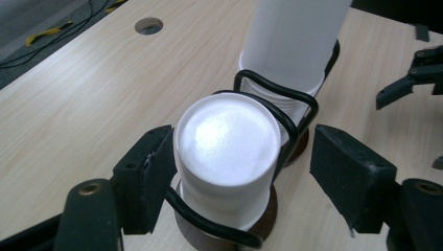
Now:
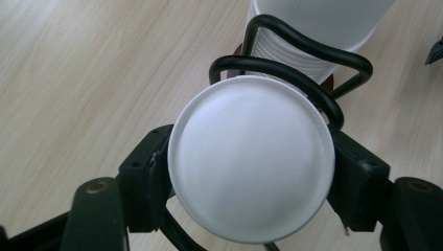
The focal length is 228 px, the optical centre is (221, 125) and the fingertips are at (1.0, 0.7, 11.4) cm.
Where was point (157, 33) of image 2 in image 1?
[169, 93]
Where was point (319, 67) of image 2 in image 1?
[287, 107]
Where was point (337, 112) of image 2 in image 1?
[293, 128]
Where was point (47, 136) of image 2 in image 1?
[65, 167]
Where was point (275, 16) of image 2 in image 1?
[252, 70]
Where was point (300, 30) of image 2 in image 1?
[270, 79]
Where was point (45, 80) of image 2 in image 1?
[73, 123]
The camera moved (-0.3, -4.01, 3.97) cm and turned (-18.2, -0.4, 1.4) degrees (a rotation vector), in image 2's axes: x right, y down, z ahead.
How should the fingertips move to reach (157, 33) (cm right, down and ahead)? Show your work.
In image 1: (169, 93)
Lens distortion: small
Without the rotation = (169, 93) rotated by (18.2, 0.4, -1.4) degrees = (164, 14)
Parallax in y = 14 - 33 = -19 px
Pixels from centre = 14 - 125 = -111 px
Depth = (focal length * move down - pixels from centre * move ahead) / parallax = (228 * (-4.01) - (-111) * 3.97) / (-19) = (-914.28 - (-440.67)) / (-19) = -473.61 / (-19) = 24.9 cm
Right of the camera = (x - centre x) * depth / focal length = (157 - 221) * 24.9 / 228 = -7.0 cm
Down from the camera = (y - centre y) * depth / focal length = (33 - 125) * 24.9 / 228 = -10.0 cm
From the fingertips = (right, down, depth) - fingertips = (-7.0, -10.0, 24.9) - (1.0, 0.7, 11.4) = (-8.0, -10.7, 13.5) cm
Between the fingers? no
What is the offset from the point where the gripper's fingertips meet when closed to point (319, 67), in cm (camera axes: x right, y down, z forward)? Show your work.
In image 1: (287, 107)
Lens distortion: small
Without the rotation = (287, 107) rotated by (18.2, 0.4, -1.4) degrees = (293, 28)
Parallax in y = 28 - 67 = -39 px
Pixels from centre = 28 - 125 = -97 px
Depth = (focal length * move down - pixels from centre * move ahead) / parallax = (228 * (-4.01) - (-97) * 3.97) / (-39) = (-914.28 - (-385.09)) / (-39) = -529.19 / (-39) = 13.6 cm
Right of the camera = (x - centre x) * depth / focal length = (319 - 221) * 13.6 / 228 = 5.8 cm
Down from the camera = (y - centre y) * depth / focal length = (67 - 125) * 13.6 / 228 = -3.5 cm
From the fingertips = (right, down, depth) - fingertips = (5.8, -3.5, 13.6) - (1.0, 0.7, 11.4) = (4.8, -4.2, 2.2) cm
Between the fingers? no
